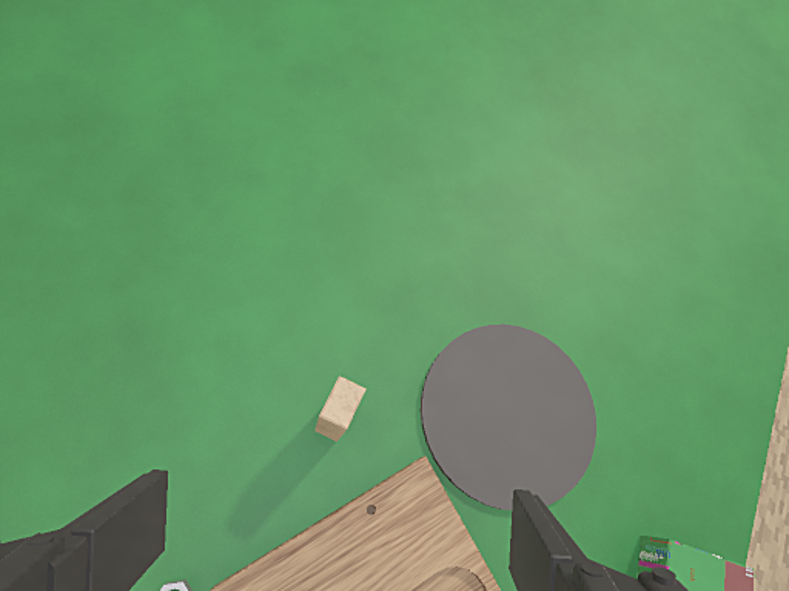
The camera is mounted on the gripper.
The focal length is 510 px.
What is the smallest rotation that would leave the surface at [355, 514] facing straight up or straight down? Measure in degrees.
0
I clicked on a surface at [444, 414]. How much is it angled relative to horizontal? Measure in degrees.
0
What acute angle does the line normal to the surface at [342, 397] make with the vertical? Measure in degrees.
0
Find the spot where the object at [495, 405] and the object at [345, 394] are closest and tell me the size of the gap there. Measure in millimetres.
34
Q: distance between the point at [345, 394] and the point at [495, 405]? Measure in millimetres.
96
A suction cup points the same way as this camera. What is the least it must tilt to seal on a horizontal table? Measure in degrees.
23
